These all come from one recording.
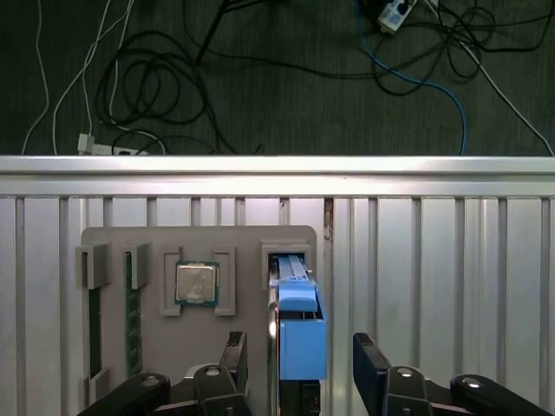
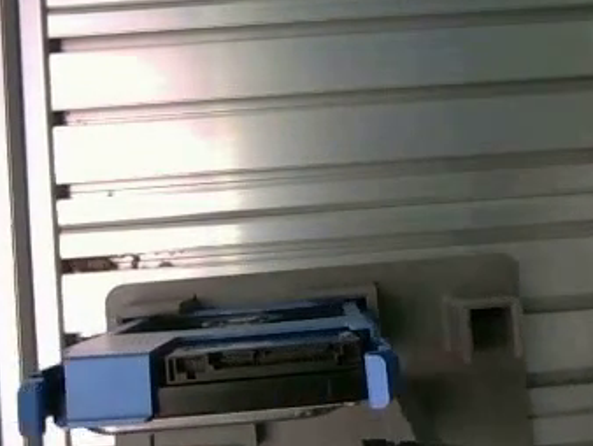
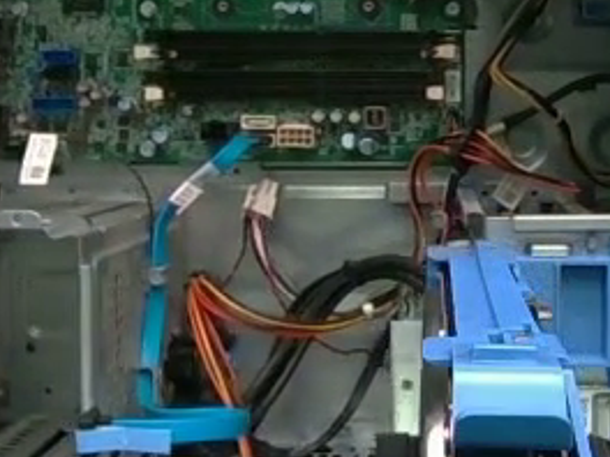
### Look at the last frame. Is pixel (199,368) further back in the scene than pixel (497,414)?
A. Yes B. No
A.

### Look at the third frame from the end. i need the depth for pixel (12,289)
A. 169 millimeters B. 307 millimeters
B.

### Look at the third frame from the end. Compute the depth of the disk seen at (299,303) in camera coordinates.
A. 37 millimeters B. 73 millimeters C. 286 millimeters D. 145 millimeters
D.

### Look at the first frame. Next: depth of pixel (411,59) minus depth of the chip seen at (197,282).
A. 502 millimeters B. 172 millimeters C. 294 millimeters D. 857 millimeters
D.

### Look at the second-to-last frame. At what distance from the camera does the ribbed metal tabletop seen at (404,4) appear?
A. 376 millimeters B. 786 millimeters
A.

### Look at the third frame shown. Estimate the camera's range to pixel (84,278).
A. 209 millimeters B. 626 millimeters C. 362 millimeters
C.

